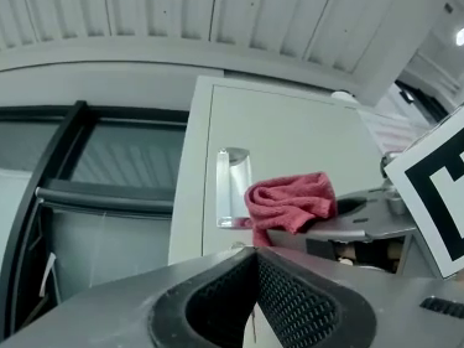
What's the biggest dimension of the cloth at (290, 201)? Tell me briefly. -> I make the cloth at (290, 201) about 70 mm.
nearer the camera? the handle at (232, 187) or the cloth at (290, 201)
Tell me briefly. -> Pretty sure it's the cloth.
